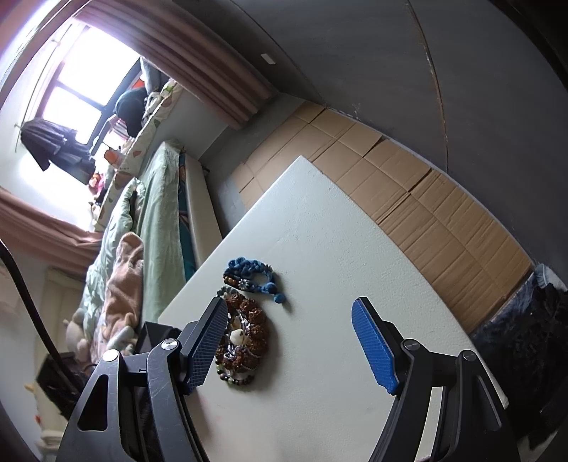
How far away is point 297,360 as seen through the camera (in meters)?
0.19

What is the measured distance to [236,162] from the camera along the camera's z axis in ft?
4.36

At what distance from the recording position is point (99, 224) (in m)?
1.46

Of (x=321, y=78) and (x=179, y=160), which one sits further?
(x=179, y=160)

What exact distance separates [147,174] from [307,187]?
4.266ft

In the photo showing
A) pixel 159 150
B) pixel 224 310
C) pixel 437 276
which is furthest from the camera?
pixel 159 150

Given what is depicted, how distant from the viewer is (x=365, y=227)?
19.2 cm

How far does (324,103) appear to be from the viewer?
95.5cm

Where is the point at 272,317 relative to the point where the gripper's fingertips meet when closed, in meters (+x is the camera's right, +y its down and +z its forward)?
(-0.017, 0.042, 0.098)

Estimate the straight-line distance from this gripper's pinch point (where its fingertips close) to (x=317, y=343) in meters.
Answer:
0.08

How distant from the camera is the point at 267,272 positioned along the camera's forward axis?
240 mm

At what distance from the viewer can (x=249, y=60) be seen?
1092 millimetres

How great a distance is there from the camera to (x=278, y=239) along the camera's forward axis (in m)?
0.26

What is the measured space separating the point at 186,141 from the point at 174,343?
1.73m

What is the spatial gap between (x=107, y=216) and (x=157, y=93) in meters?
1.12

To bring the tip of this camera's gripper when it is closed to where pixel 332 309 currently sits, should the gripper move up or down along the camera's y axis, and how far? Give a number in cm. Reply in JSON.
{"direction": "down", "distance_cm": 2.1}

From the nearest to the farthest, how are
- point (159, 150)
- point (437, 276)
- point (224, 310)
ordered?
point (224, 310), point (437, 276), point (159, 150)

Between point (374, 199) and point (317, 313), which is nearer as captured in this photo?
point (317, 313)

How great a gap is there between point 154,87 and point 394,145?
5.629 ft

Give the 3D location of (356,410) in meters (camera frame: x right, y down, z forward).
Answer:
(0.058, 0.139, 0.139)

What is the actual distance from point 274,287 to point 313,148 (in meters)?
0.86

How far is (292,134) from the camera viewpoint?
3.513 ft

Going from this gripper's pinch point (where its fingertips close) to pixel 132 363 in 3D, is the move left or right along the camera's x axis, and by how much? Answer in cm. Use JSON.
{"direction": "left", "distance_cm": 6.5}

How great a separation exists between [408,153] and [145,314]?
37.41 inches

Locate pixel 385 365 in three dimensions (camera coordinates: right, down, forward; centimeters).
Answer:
(3.8, 4.6, 6.9)

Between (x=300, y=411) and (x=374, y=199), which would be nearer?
(x=300, y=411)

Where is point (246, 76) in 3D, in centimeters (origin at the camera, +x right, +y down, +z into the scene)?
(-27.4, -113.6, 114.5)
